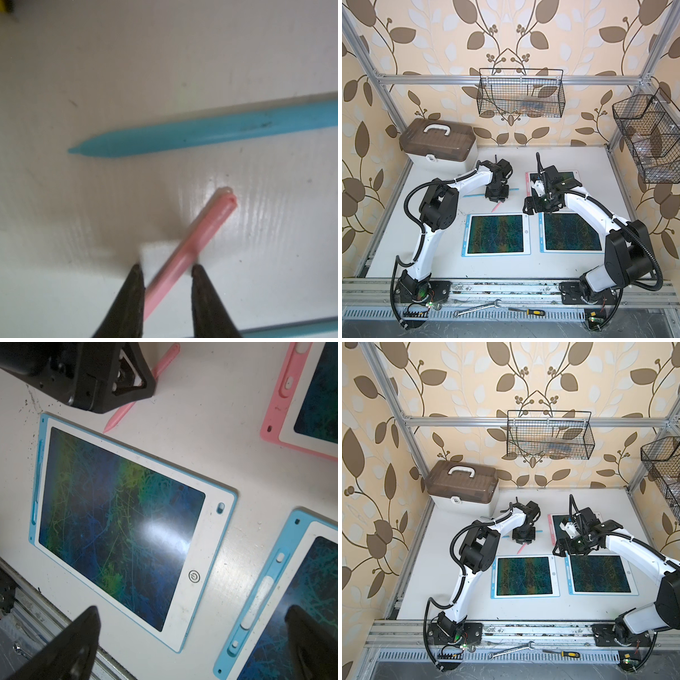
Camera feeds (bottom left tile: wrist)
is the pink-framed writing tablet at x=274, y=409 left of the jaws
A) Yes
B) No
B
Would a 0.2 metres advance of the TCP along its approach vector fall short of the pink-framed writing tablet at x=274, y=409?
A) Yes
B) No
B
